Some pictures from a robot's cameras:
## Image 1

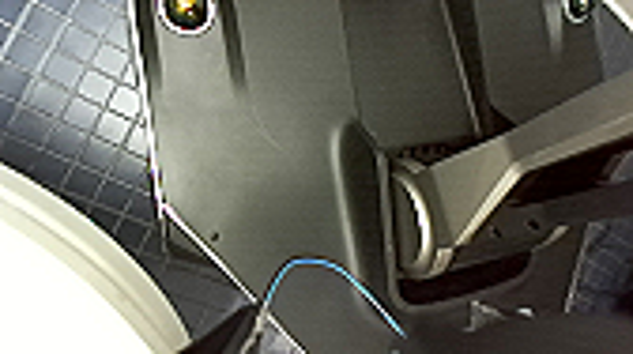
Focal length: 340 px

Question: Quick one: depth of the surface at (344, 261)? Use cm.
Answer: It's roughly 38.3 cm from the lens.

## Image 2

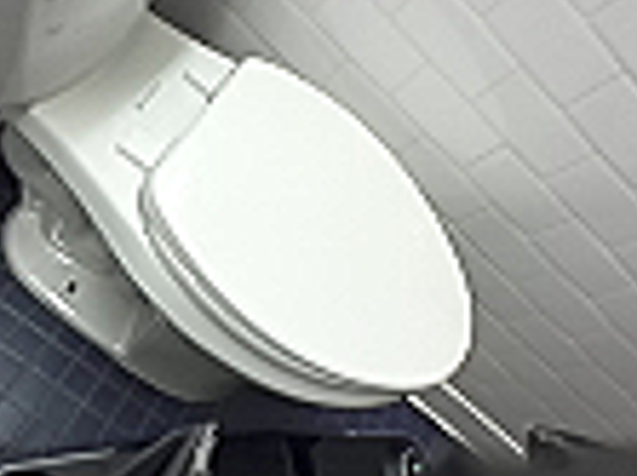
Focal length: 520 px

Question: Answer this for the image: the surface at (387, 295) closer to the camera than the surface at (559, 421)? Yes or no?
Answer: Yes.

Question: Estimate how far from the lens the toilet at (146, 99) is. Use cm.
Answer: Somewhere near 54.4 cm.

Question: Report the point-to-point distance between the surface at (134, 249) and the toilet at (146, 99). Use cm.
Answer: ~17.3 cm

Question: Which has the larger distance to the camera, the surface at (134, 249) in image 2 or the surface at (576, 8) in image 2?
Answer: The surface at (576, 8) in image 2 is more distant.

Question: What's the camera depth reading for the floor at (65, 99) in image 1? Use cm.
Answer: Roughly 55.5 cm from the viewpoint.

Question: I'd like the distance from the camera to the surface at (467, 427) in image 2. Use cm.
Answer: Roughly 120.6 cm.

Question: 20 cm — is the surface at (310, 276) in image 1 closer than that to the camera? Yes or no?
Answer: No.

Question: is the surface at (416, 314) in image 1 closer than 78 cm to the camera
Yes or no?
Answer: Yes.

